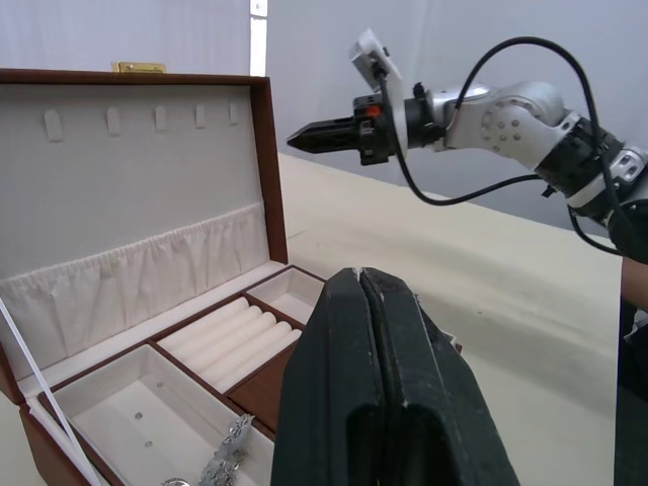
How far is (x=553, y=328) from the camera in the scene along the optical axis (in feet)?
1.448

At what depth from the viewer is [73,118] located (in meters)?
0.226

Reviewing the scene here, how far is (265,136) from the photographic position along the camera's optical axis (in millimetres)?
347

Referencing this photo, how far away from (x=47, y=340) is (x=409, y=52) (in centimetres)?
86.5

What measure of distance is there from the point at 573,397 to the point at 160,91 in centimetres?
41.8

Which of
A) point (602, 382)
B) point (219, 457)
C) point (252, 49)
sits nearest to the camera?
point (219, 457)

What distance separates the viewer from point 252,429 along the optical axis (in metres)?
0.220

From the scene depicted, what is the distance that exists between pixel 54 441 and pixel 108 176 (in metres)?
0.152

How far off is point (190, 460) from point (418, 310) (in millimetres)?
196

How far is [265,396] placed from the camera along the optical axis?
9.66 inches

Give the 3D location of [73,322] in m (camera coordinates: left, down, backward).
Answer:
(0.161, 0.051, -0.253)

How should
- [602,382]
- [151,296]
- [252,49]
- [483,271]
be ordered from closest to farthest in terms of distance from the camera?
[151,296] → [602,382] → [483,271] → [252,49]

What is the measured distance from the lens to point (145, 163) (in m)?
0.271

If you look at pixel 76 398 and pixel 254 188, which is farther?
pixel 254 188

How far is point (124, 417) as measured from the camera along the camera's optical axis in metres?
0.233

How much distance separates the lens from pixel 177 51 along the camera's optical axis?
0.881 m

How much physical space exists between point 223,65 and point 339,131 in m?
0.732

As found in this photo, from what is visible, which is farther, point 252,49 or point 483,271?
point 252,49

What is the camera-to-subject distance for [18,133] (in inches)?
8.11

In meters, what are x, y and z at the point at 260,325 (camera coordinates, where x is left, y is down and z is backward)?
(0.049, 0.063, -0.303)

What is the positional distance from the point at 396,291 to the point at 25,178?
226 millimetres

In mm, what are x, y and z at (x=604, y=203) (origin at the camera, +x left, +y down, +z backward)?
(-223, -31, -318)

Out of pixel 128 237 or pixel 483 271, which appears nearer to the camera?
pixel 128 237
